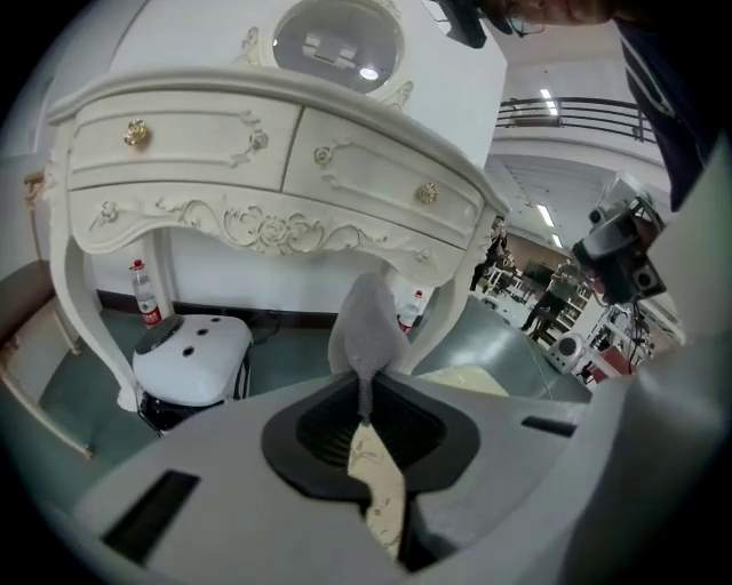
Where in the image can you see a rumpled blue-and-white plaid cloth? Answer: No rumpled blue-and-white plaid cloth in view.
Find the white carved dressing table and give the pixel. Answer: (262, 150)
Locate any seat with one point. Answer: (471, 382)
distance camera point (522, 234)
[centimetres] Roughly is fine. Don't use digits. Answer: Four hundred fifty-eight centimetres.
